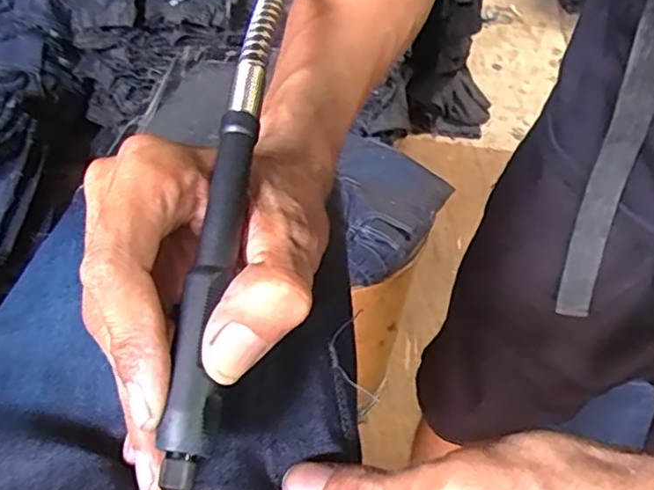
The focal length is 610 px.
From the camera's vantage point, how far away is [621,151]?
0.43 m

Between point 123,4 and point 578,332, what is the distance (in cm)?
131.1

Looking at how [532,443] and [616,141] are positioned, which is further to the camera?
[616,141]

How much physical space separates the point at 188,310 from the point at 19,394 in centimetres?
10.0

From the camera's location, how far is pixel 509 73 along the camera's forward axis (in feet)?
8.40

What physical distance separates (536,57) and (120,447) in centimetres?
279.3

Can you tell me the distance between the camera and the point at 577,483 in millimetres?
158

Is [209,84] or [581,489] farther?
[209,84]

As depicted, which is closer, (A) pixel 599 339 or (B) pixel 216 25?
(A) pixel 599 339

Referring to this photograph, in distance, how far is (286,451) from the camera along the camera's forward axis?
219 mm

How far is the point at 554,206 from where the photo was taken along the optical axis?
49.8cm

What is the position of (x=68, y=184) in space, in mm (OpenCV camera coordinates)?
(-761, -179, 1745)

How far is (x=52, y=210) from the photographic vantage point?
164.8cm

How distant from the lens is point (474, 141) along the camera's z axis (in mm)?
2203

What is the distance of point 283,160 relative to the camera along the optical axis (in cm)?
25.7

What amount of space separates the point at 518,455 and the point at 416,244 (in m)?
0.86

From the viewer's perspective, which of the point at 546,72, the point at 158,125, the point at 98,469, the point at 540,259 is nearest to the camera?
the point at 98,469

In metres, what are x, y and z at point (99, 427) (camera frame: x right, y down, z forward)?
(-0.086, 0.069, 0.222)

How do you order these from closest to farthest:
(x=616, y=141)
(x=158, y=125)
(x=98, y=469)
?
1. (x=98, y=469)
2. (x=158, y=125)
3. (x=616, y=141)

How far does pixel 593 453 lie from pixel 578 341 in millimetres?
402

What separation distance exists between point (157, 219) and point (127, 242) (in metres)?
0.01

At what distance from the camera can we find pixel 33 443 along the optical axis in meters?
0.21

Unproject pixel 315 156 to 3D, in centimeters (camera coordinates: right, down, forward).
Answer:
(-0.6, -3.9, 27.4)
